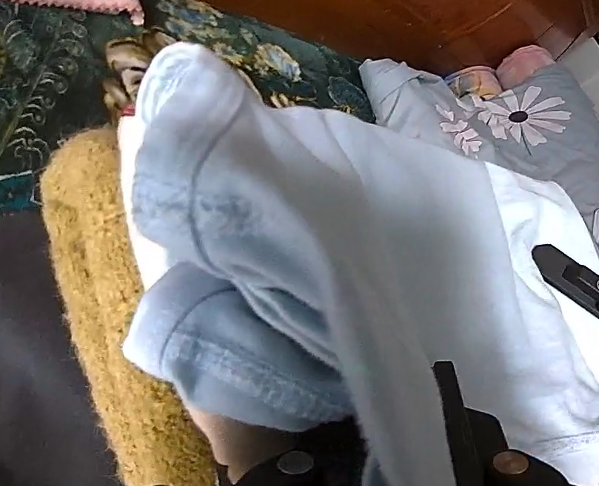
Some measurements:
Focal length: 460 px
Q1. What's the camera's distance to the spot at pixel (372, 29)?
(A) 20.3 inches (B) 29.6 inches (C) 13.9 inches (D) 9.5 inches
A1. B

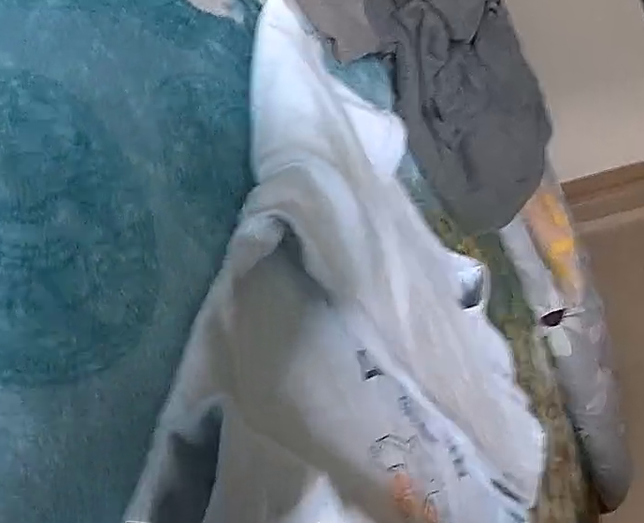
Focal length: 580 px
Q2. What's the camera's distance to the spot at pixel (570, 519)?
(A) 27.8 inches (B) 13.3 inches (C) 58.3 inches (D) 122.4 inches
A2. A

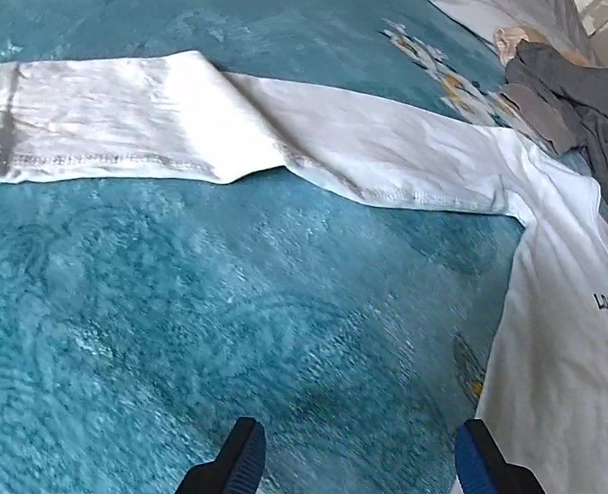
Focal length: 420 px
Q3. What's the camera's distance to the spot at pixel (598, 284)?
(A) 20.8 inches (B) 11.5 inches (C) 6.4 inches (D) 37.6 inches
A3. B

